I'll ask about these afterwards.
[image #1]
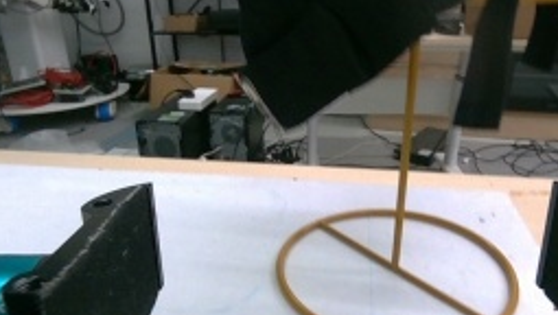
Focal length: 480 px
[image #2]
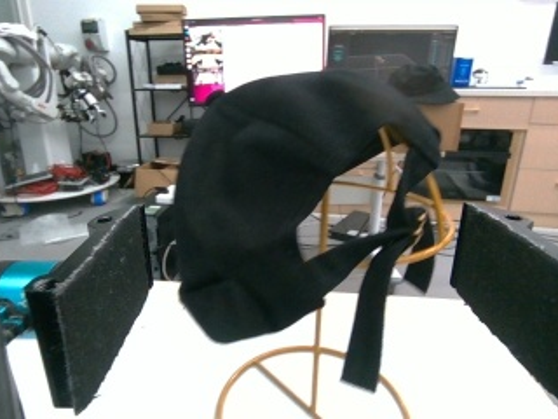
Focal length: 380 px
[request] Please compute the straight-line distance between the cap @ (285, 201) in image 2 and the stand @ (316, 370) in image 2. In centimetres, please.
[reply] About 18.0 cm
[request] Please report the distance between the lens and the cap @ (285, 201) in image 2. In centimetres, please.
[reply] About 17.2 cm
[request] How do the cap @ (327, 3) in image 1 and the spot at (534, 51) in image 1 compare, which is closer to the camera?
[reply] The cap @ (327, 3) in image 1
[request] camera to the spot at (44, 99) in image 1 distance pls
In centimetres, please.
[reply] About 272.2 cm
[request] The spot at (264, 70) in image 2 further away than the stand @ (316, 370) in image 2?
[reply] Yes
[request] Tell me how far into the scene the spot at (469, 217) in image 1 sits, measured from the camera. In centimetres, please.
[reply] About 38.0 cm
